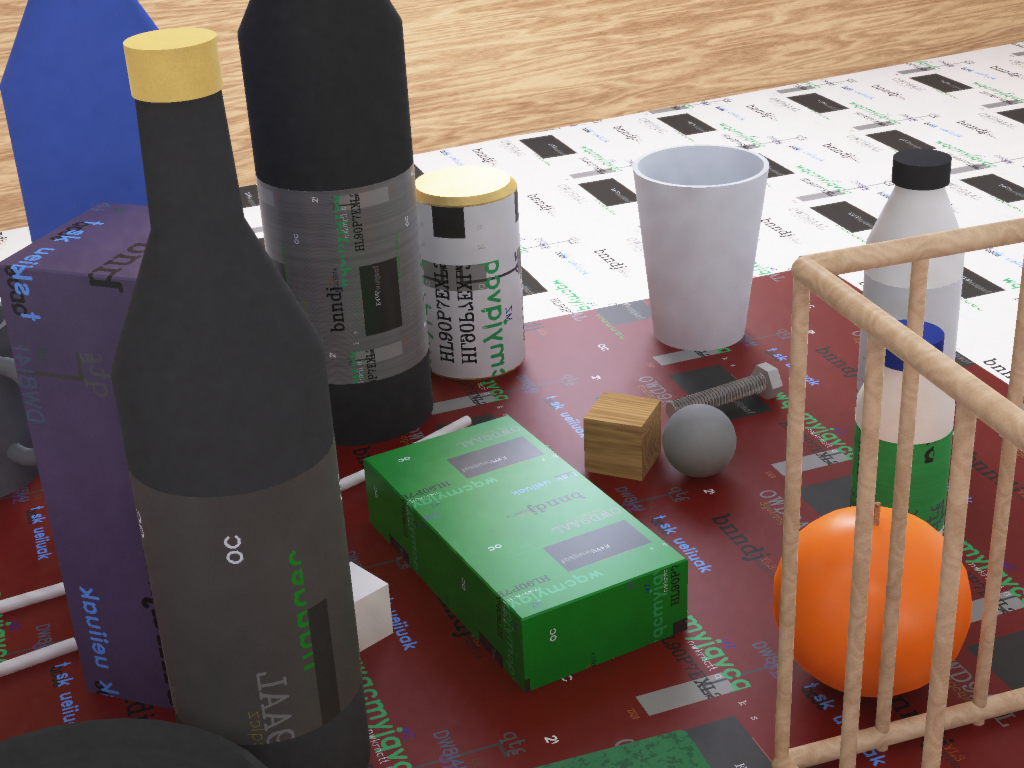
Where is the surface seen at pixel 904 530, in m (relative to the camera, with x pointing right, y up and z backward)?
(0.147, -0.055, -0.555)

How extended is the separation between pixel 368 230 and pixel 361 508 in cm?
15.0

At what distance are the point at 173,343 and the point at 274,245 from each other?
1.068ft

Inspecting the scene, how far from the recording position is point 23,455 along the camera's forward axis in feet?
2.660

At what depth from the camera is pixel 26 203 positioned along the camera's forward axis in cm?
72.4

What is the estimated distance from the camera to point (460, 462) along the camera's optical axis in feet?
2.467

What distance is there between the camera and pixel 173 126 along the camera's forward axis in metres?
0.479

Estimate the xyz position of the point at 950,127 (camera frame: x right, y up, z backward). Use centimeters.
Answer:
(99.3, 58.1, -334.8)

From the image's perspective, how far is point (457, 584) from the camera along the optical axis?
0.686m

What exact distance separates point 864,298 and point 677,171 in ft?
1.683

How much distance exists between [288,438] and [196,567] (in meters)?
0.060

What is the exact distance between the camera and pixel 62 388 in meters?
0.586

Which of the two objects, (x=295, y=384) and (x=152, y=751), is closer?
(x=295, y=384)

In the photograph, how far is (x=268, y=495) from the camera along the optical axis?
52.0cm

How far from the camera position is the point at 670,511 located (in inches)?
30.51

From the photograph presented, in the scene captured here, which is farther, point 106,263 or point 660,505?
point 660,505

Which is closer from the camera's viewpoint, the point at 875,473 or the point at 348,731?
the point at 875,473

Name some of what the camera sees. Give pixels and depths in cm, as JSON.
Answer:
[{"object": "cup", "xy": [700, 240], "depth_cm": 90.4}, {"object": "ball", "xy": [699, 440], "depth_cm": 78.1}]
